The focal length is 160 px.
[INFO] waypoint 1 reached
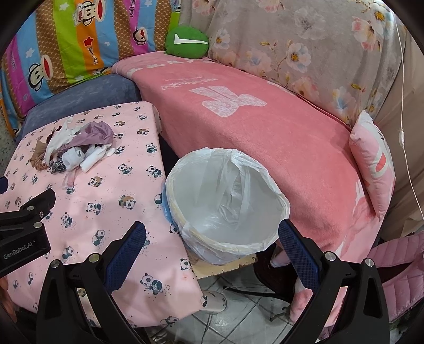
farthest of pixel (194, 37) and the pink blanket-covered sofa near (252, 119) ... pixel (194, 37)
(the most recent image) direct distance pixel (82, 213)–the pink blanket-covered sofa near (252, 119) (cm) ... 51.4
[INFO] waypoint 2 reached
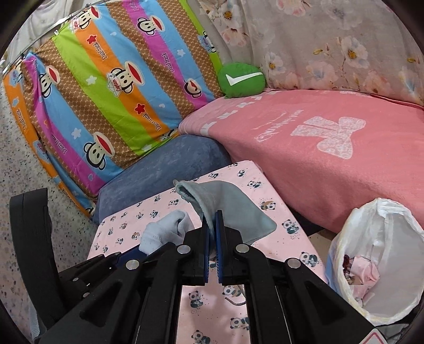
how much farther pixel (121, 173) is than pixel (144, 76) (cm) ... 15.5
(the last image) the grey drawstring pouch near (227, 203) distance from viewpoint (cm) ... 13.7
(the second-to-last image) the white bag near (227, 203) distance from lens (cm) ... 48.5
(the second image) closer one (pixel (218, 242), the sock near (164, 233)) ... pixel (218, 242)
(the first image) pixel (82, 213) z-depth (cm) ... 24.2
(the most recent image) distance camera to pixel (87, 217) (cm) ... 75.9
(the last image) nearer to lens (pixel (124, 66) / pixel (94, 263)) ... pixel (94, 263)
